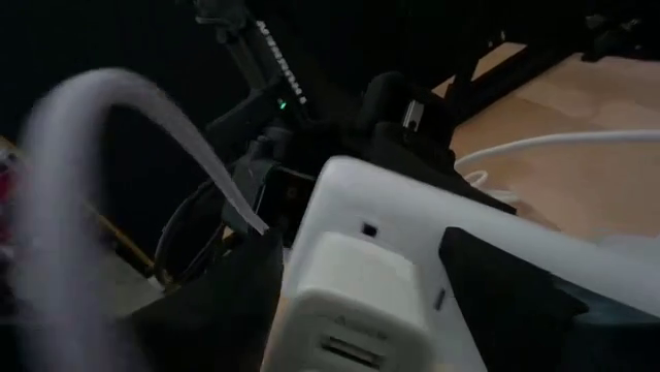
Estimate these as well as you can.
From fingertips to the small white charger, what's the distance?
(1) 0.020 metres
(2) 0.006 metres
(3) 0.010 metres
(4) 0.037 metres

(4)

